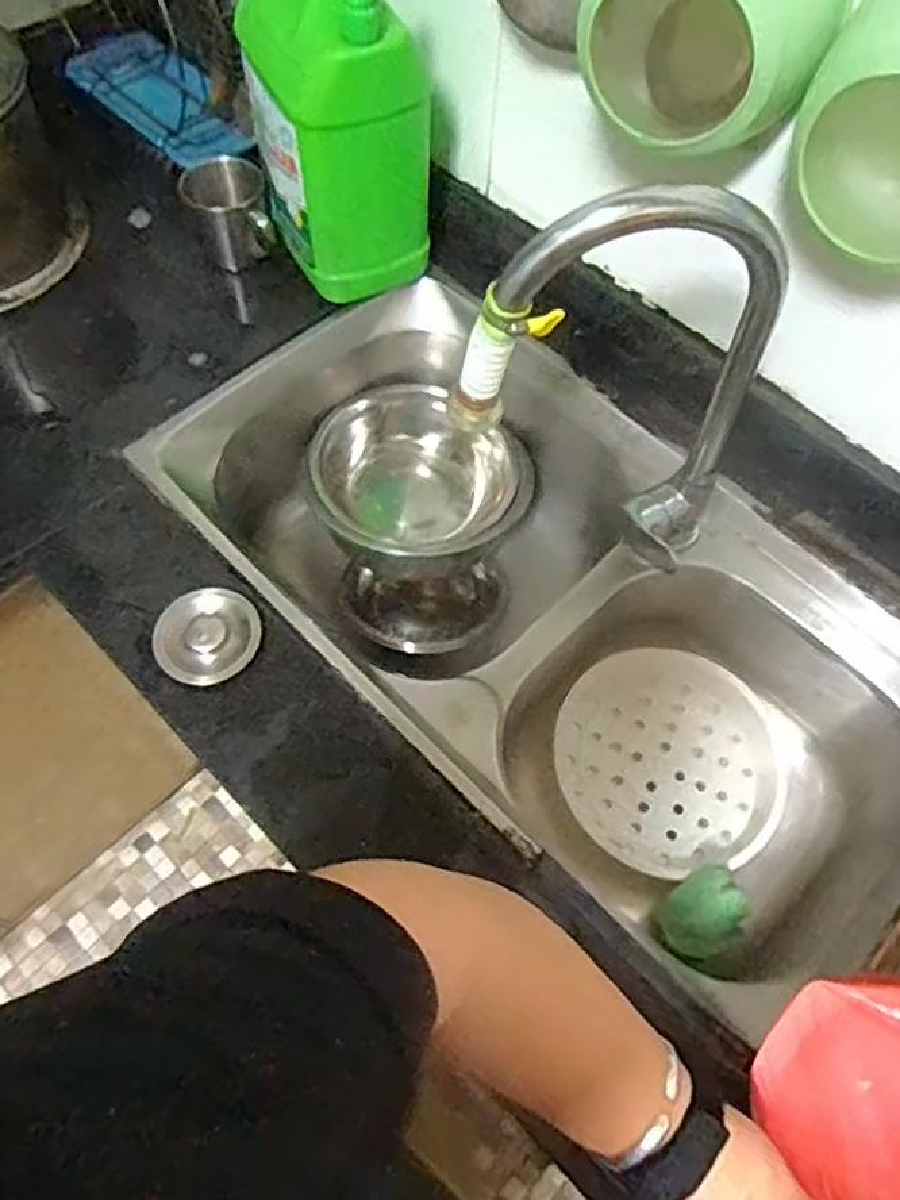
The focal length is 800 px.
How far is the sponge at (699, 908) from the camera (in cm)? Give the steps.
Opposite edges: (665, 949), (738, 885)
Physical size ~ 8.4 cm
Apparent size = sqrt((738 - 665)**2 + (949 - 885)**2) = 97 px
Distance from the camera = focal length * physical size / apparent size = 800 * 8.4 / 97 = 69.3 cm
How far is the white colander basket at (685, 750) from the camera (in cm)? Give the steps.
Opposite edges: (554, 764), (790, 764)
Physical size ~ 23.2 cm
Apparent size = 790 - 554 = 236 px
Distance from the camera = focal length * physical size / apparent size = 800 * 23.2 / 236 = 78.6 cm
